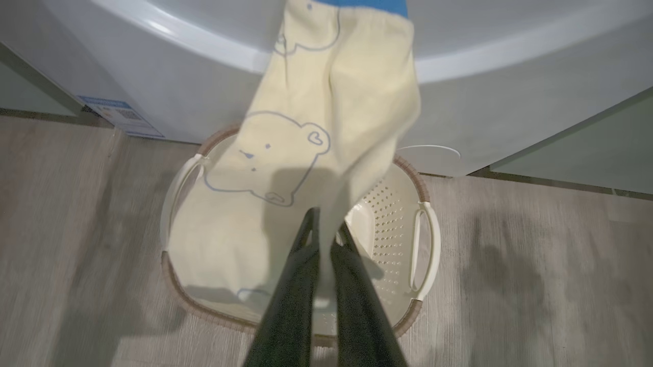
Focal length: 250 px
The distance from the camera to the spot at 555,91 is 0.215m.
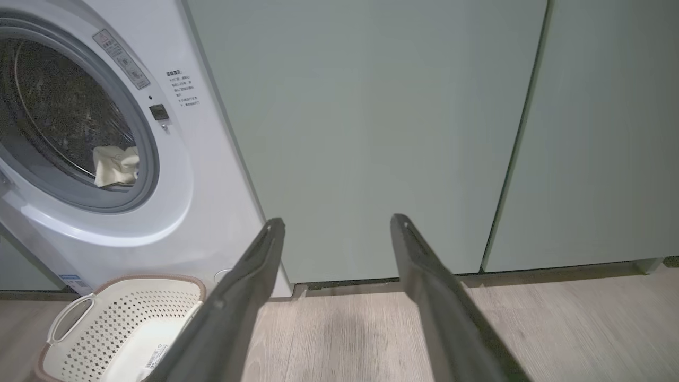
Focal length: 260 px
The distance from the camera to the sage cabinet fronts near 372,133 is 0.376m.
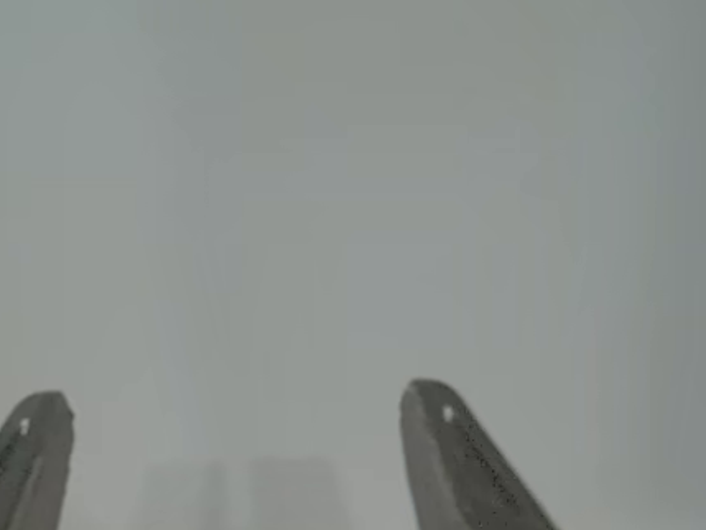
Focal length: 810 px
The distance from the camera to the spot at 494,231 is 0.299m.
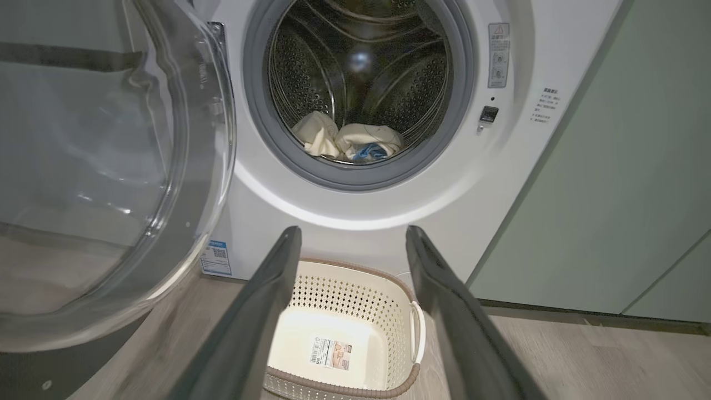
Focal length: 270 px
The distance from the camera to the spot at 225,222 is 0.536m.
